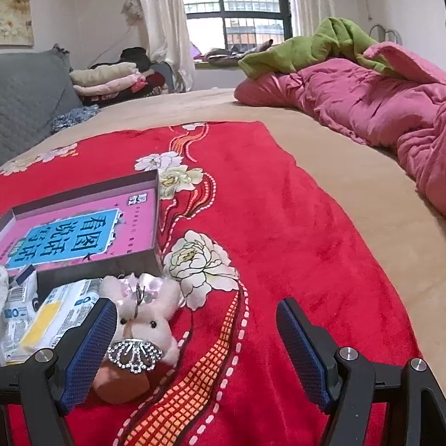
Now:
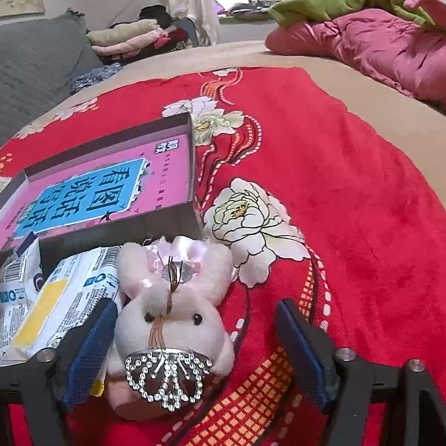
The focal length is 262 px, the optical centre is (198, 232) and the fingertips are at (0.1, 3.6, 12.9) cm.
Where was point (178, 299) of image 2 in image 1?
[142, 309]
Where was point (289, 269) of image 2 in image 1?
[220, 297]
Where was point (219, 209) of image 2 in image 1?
[175, 254]
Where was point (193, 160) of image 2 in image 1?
[157, 213]
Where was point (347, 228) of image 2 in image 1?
[275, 266]
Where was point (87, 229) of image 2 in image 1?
[73, 266]
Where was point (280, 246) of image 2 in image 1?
[216, 281]
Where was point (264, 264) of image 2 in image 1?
[203, 294]
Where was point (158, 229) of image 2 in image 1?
[129, 268]
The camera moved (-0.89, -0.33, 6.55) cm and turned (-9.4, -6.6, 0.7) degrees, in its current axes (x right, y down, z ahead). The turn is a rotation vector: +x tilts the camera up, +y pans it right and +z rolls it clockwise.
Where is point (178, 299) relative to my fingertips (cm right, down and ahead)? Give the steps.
In image 1: (142, 309)
Lens distortion: too large to triangulate
Depth ≈ 9.7 cm
Right of the camera = (x − centre x) × depth / focal length = (178 − 198) × 9.7 / 262 = -0.7 cm
Down from the camera = (y − centre y) × depth / focal length = (299 − 232) × 9.7 / 262 = 2.5 cm
Offset = (right, down, depth) − fingertips = (-0.7, 2.5, 9.7) − (0.1, 3.6, 12.9) = (-0.8, -1.1, -3.2) cm
Between the fingers? no
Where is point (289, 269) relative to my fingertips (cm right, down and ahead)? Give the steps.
In image 1: (220, 297)
Lens distortion: too large to triangulate
Depth ≈ 13.6 cm
Right of the camera ≈ 5.0 cm
Down from the camera ≈ 2.0 cm
Offset = (right, down, depth) − fingertips = (5.0, 2.0, 13.6) − (0.1, 3.6, 12.9) = (4.9, -1.6, 0.7) cm
Between the fingers? maybe
